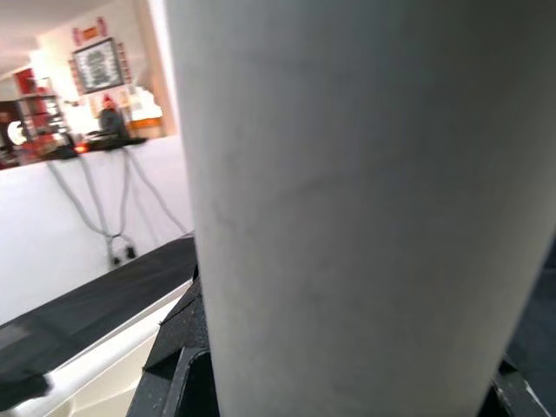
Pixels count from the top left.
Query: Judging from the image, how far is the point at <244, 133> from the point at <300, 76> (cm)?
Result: ~1.0 cm
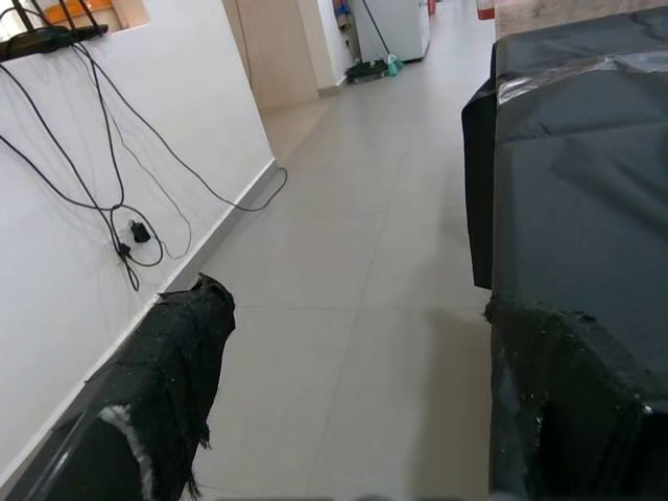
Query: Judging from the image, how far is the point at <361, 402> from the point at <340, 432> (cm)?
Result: ~8.1 cm
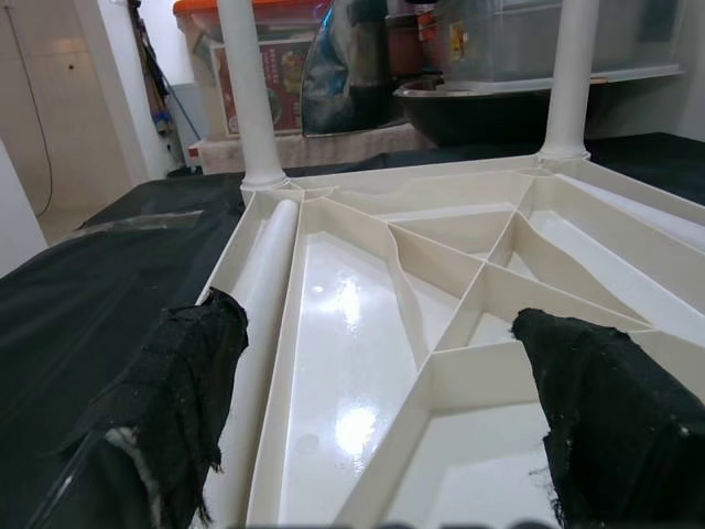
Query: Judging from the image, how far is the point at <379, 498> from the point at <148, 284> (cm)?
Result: ~27.2 cm
